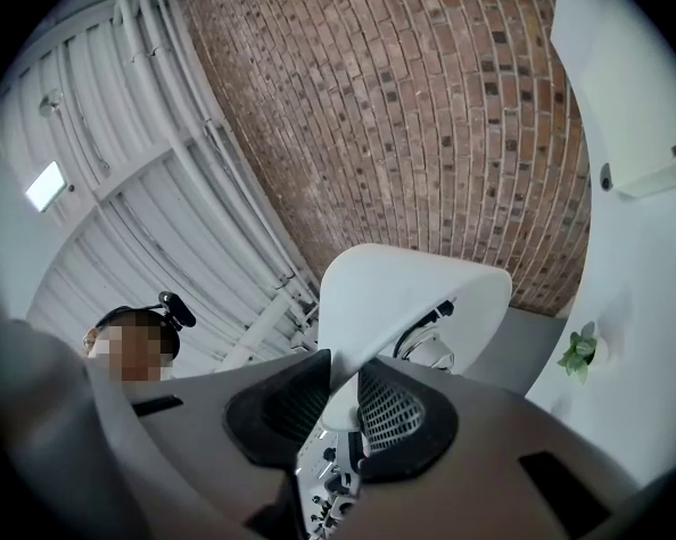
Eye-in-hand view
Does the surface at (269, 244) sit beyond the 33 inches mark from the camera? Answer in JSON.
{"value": true}
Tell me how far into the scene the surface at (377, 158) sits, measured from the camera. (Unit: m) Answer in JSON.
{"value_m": 0.687}
